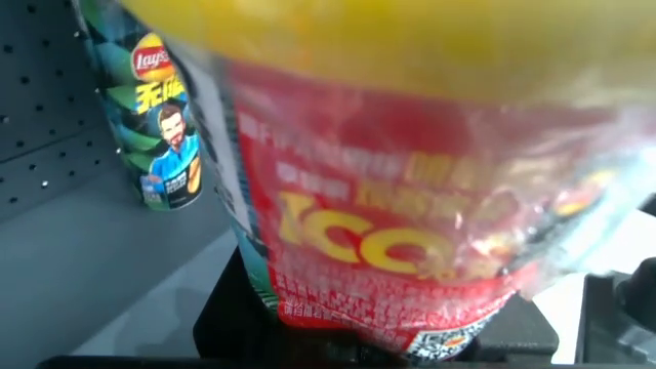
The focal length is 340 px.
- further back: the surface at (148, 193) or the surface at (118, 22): the surface at (148, 193)
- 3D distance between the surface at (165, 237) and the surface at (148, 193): 46 mm
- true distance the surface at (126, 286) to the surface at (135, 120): 140 mm
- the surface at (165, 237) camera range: 328 mm
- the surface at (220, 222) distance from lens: 354 mm
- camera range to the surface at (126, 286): 285 mm
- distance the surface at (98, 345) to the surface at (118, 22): 229 mm
